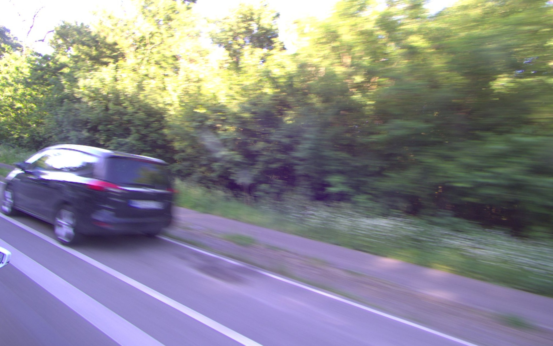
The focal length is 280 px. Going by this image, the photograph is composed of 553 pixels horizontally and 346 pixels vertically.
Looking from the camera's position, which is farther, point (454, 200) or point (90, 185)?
point (454, 200)

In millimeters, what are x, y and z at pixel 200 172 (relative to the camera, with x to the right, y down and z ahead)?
(-4201, -421, 15412)

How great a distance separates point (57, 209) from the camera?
4.89m

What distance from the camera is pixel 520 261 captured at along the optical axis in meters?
6.80

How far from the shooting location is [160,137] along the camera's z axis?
54.2 ft

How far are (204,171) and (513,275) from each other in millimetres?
13284

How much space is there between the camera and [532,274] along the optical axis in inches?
246

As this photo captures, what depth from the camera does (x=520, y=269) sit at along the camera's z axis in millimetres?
6713

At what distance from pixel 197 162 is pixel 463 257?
1287 cm

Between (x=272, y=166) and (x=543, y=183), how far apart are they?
7.86 m

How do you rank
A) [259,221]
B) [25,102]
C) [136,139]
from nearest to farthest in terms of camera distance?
[259,221] < [136,139] < [25,102]

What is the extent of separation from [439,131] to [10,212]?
11.3 meters

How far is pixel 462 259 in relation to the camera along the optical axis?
669 centimetres

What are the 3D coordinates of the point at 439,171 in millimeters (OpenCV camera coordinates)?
(4609, -236, 8092)

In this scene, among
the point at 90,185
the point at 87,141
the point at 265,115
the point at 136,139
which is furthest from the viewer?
the point at 87,141

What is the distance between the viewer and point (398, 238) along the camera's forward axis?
8032 millimetres

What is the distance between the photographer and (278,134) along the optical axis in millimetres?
11320

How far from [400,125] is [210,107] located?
8148mm

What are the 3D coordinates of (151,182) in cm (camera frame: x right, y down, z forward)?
(-227, 3, 509)

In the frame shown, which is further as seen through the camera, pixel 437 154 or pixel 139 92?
pixel 139 92

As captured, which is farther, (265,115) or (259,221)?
(265,115)

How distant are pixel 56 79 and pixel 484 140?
27755mm

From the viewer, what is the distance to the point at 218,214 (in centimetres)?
1086
